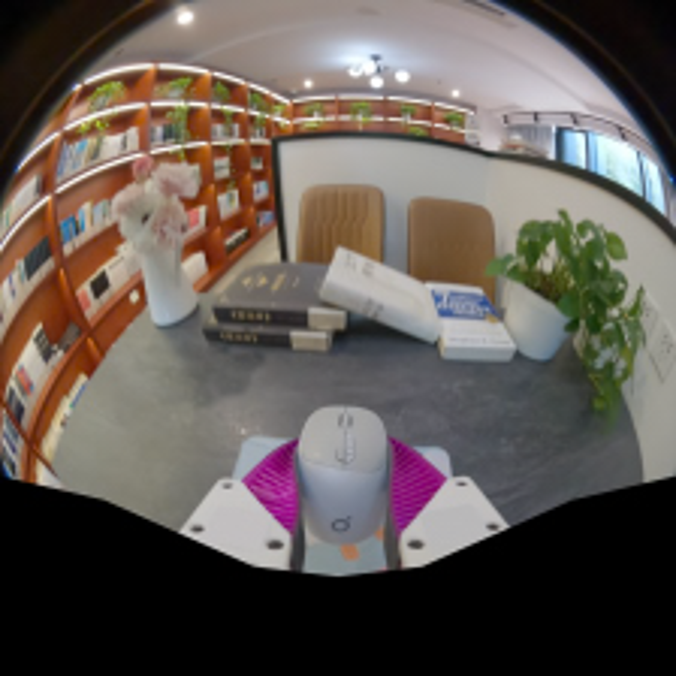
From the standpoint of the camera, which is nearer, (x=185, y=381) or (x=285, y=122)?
(x=185, y=381)

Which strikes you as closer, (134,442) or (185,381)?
(134,442)

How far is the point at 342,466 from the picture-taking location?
0.362 feet

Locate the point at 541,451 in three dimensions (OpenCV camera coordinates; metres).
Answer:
(0.287, 0.161, 0.259)

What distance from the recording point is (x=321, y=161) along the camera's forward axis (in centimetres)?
113.3

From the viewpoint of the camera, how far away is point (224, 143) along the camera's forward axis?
1933 millimetres

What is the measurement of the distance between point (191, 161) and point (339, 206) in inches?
69.18

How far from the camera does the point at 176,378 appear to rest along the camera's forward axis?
38.4cm

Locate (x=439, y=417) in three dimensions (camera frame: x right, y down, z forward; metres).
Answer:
(0.135, 0.109, 0.326)

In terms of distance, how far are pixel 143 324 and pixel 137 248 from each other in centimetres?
23.0

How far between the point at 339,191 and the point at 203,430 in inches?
45.44

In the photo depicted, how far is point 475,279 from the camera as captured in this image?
980 mm

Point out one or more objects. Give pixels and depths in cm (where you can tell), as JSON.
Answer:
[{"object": "grey table", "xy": [182, 417], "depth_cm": 32.6}, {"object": "leafy green plant", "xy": [577, 285]}]

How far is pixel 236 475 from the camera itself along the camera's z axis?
26.5 centimetres

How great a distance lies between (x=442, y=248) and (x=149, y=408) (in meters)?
1.037

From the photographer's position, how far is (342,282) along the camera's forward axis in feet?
1.315

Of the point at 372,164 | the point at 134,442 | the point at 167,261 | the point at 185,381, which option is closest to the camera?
the point at 134,442

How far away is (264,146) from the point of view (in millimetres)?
2968
